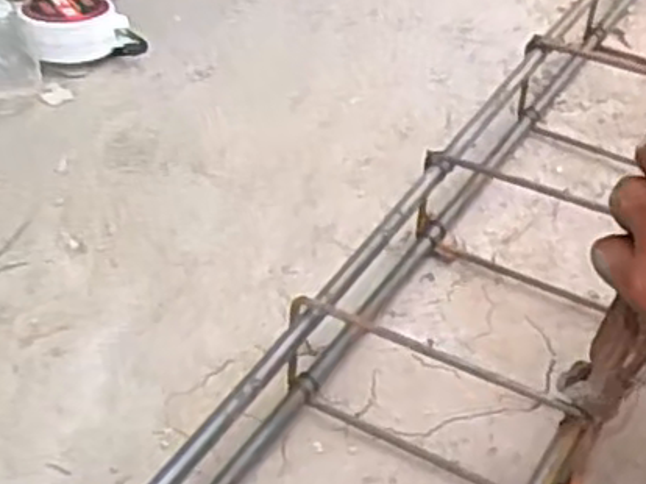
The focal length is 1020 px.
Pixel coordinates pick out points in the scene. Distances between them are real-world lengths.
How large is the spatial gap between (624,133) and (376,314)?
0.257 meters

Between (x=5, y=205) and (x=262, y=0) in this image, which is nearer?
(x=5, y=205)

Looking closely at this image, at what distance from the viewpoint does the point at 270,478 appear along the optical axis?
1.538 feet

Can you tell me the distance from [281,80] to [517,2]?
0.742 ft

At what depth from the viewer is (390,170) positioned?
2.111ft

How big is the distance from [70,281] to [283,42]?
0.283m

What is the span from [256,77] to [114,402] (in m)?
0.300

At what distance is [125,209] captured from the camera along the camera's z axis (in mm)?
611

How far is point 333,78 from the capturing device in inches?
28.68

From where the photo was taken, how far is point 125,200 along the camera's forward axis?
617 mm

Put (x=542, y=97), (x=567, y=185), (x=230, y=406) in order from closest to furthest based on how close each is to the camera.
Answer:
(x=230, y=406), (x=567, y=185), (x=542, y=97)

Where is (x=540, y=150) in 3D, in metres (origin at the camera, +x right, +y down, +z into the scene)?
(0.144, -0.060, 0.666)

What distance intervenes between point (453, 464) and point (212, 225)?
214 mm

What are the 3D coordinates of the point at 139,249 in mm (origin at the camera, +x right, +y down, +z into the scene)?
(-103, 4, 587)

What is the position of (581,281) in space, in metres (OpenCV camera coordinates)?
(0.147, 0.023, 0.571)

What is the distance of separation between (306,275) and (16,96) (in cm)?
24.0

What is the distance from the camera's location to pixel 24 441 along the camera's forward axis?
0.478m

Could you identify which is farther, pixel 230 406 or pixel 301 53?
pixel 301 53

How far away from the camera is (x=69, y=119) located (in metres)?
0.674

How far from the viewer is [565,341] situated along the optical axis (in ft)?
1.773

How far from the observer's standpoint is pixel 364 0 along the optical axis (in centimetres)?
81.6

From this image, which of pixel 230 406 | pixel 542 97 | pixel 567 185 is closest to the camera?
pixel 230 406

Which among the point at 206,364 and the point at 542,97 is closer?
the point at 206,364
